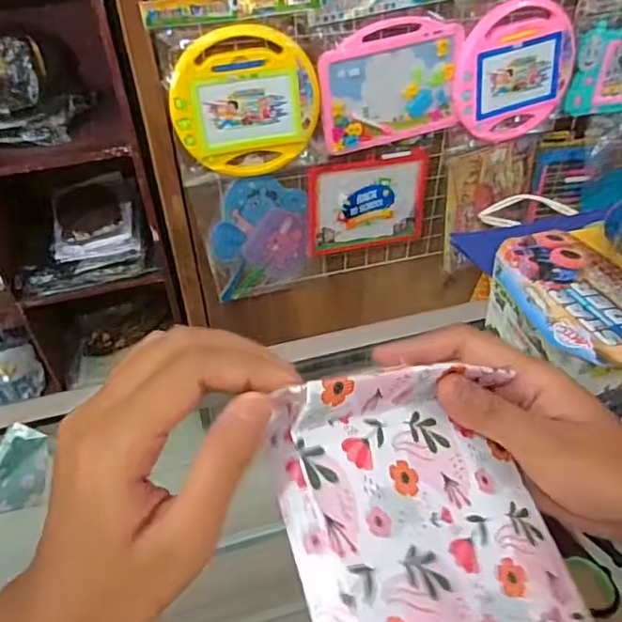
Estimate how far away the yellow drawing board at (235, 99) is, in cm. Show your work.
Endpoints: (243, 23), (243, 177)
Physical size ≈ 29.9 cm
Size in the image = 177 − 23 = 154 px
Focal length ≈ 570 px
Distance = focal length × physical size / size in the image = 570 × 29.9 / 154 = 110.7 cm
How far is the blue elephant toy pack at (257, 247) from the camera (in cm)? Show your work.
Endpoints: (246, 178), (246, 296)
Physical size ≈ 27.2 cm
Size in the image = 296 − 178 = 118 px
Distance = focal length × physical size / size in the image = 570 × 27.2 / 118 = 131.4 cm
